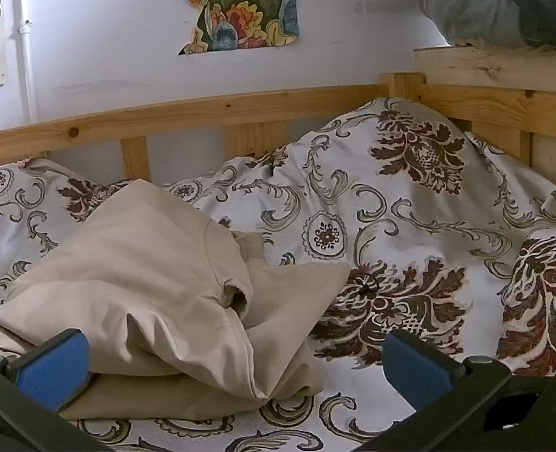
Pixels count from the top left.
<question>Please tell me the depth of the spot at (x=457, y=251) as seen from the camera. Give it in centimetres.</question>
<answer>45.5</answer>
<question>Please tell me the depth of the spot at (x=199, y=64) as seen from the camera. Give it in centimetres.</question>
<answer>81.8</answer>
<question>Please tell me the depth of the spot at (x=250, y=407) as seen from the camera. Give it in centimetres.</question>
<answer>30.7</answer>
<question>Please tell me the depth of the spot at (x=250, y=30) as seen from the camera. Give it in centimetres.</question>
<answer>81.9</answer>
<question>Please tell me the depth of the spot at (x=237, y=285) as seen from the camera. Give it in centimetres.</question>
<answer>33.9</answer>
